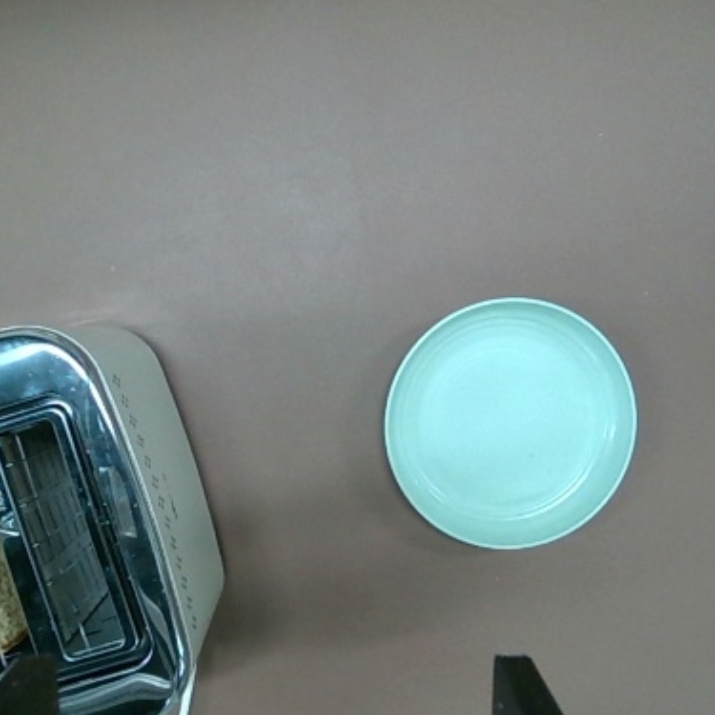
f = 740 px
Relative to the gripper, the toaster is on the left.
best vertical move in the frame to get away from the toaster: down
